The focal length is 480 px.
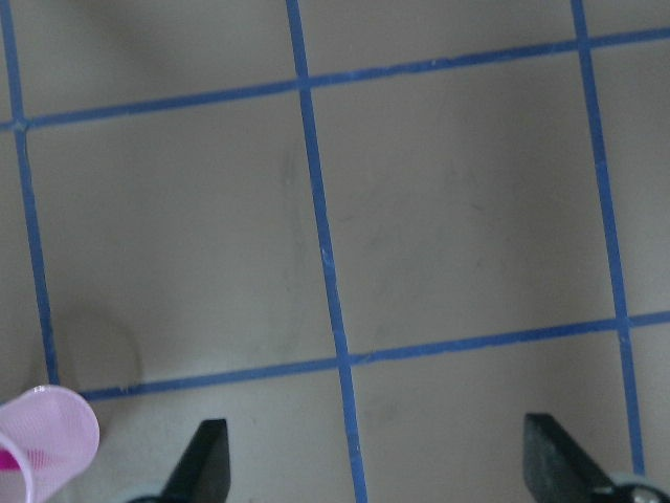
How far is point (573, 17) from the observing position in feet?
1.329

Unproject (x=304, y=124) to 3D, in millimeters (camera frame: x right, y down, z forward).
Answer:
(-31, -104, 407)

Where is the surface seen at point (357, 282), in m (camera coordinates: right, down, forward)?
(0.014, 0.029, 0.409)

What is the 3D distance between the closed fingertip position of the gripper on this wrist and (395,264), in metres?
0.256

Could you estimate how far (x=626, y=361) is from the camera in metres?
0.410

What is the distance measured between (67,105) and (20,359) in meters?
0.221

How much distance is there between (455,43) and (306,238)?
0.206 m

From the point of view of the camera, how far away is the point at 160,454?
41.2 cm

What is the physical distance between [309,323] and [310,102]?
18.6 cm

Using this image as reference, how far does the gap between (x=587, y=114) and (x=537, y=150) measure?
0.170 feet

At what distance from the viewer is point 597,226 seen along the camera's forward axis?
0.407 meters

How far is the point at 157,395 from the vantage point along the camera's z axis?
1.349ft

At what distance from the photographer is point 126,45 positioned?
0.407m

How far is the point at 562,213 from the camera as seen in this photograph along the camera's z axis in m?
0.407

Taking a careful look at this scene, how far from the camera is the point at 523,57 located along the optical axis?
0.405 meters

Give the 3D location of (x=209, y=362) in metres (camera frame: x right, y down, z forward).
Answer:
(-0.112, 0.097, 0.411)

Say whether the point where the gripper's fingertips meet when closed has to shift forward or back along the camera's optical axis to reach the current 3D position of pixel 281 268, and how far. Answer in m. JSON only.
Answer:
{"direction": "forward", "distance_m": 0.249}

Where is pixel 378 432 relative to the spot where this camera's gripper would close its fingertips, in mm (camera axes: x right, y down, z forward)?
(21, 97, 252)

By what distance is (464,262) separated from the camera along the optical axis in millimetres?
408

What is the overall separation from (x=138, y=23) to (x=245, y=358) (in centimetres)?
29.7

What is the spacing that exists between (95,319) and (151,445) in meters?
0.118

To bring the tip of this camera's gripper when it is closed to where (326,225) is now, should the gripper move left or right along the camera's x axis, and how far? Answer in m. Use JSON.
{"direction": "left", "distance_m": 0.024}
